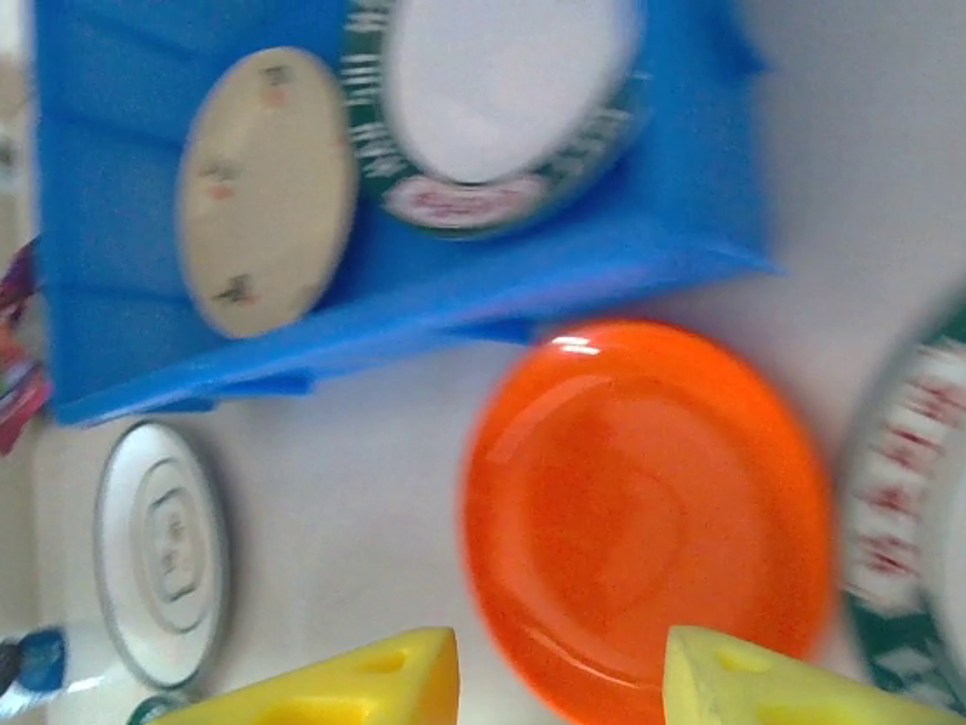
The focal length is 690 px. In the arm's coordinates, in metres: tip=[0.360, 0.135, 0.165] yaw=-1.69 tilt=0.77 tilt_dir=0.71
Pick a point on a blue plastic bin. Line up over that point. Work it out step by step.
Blue plastic bin: at (129, 68)
Going straight down, the gripper lands at: (820, 540)
Offset right in the picture ≈ -0.366 m
Offset up in the picture ≈ 0.238 m
Picture right, in the arm's axes = (cos(yaw), sin(yaw)) = (cos(-1.69), sin(-1.69)) = (-0.119, -0.993)
Picture up, in the arm's axes = (-sin(yaw), cos(yaw)) = (0.993, -0.119)
Move = offset right * picture right + offset up * picture up = -0.366 * (-0.119, -0.993) + 0.238 * (0.993, -0.119) = (0.280, 0.335) m
Goal = tip + move = (0.360, 0.135) + (0.280, 0.335) = (0.640, 0.470) m
Distance to move = sqrt(0.280^2 + 0.335^2) = 0.437 m
Lined up to begin with (within 0.02 m)? 0.437 >= 0.02, so no
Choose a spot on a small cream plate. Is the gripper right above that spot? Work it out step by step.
Small cream plate: at (268, 183)
Going straight down, the gripper lands at: (820, 540)
Offset right in the picture ≈ -0.294 m
Offset up in the picture ≈ 0.169 m
Picture right, in the arm's axes = (cos(yaw), sin(yaw)) = (cos(-1.69), sin(-1.69)) = (-0.119, -0.993)
Picture up, in the arm's axes = (-sin(yaw), cos(yaw)) = (0.993, -0.119)
Move = offset right * picture right + offset up * picture up = -0.294 * (-0.119, -0.993) + 0.169 * (0.993, -0.119) = (0.203, 0.272) m
Goal = tip + move = (0.360, 0.135) + (0.203, 0.272) = (0.563, 0.407) m
Distance to move = sqrt(0.203^2 + 0.272^2) = 0.339 m
Lined up (within 0.02 m)? 0.339 >= 0.02, so no
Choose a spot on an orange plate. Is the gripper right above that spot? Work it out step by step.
Orange plate: at (647, 485)
Going straight down, the gripper lands at: (820, 540)
Offset right in the picture ≈ -0.065 m
Offset up in the picture ≈ 0.012 m
Picture right, in the arm's axes = (cos(yaw), sin(yaw)) = (cos(-1.69), sin(-1.69)) = (-0.119, -0.993)
Picture up, in the arm's axes = (-sin(yaw), cos(yaw)) = (0.993, -0.119)
Move = offset right * picture right + offset up * picture up = -0.065 * (-0.119, -0.993) + 0.012 * (0.993, -0.119) = (0.020, 0.063) m
Goal = tip + move = (0.360, 0.135) + (0.020, 0.063) = (0.380, 0.198) m
Distance to move = sqrt(0.020^2 + 0.063^2) = 0.066 m
Lined up (within 0.02 m)? 0.066 >= 0.02, so no
